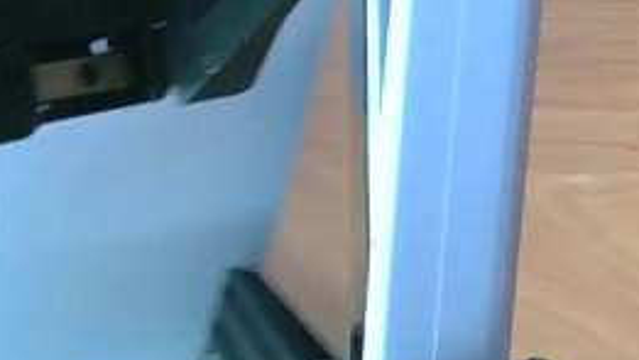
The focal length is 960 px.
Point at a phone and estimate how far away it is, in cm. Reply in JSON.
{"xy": [451, 131], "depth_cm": 7.7}
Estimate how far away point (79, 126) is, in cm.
69.5
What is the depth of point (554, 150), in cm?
37.9
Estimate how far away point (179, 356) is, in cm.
74.0
